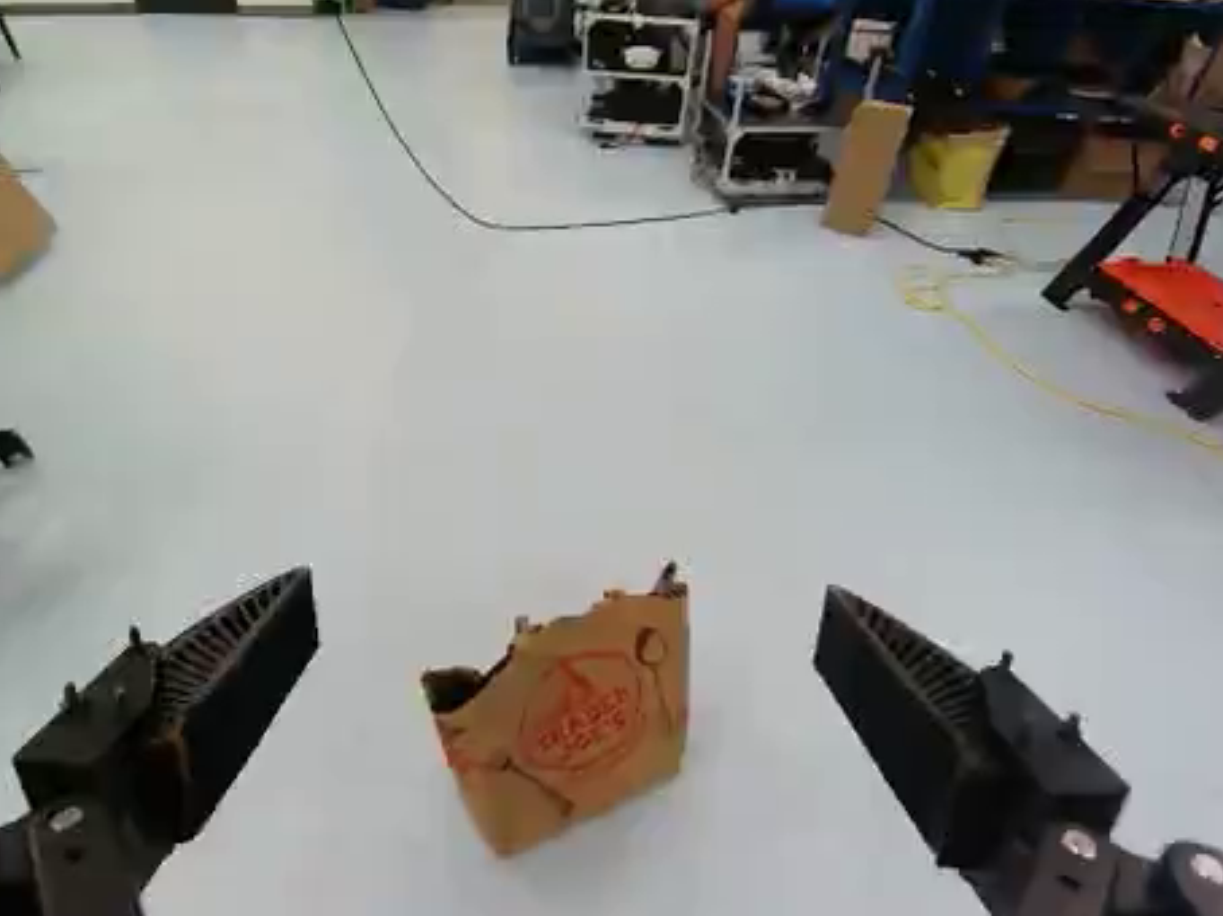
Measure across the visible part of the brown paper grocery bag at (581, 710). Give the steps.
True span ≈ 33.6 cm
Edges: (451, 767), (688, 664)
Span in pixels = √((688 − 451)² + (767 − 664)²) = 258 px
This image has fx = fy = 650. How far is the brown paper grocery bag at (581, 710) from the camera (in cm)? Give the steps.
Depth = focal length × true span / span in pixels = 650 × 33.6 / 258 = 84.7 cm
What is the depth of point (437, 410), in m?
1.63
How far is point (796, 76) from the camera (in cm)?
294.2
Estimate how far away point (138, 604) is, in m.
1.16
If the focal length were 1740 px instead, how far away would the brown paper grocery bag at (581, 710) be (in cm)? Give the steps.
Depth = focal length × true span / span in pixels = 1740 × 33.6 / 258 = 226.6 cm
